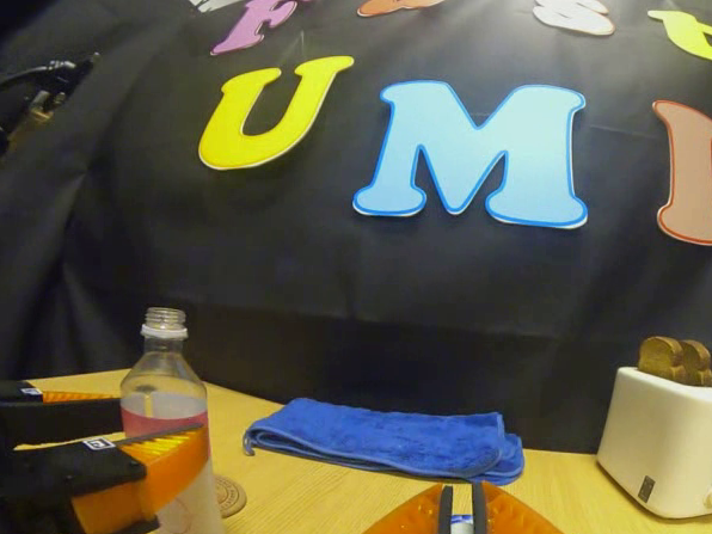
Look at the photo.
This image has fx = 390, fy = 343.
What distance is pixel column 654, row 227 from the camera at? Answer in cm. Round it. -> 45 cm
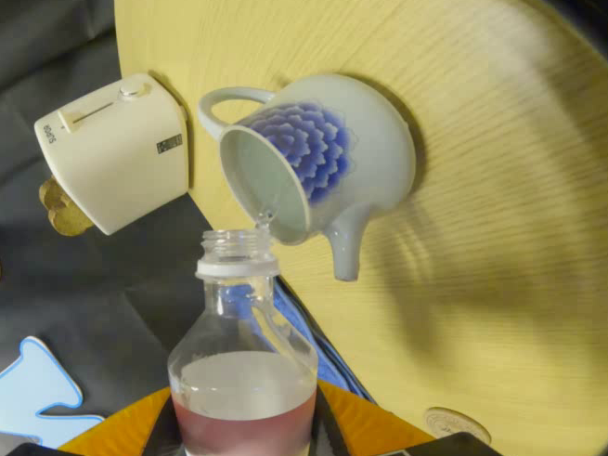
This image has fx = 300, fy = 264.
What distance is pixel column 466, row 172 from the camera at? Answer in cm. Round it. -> 12 cm
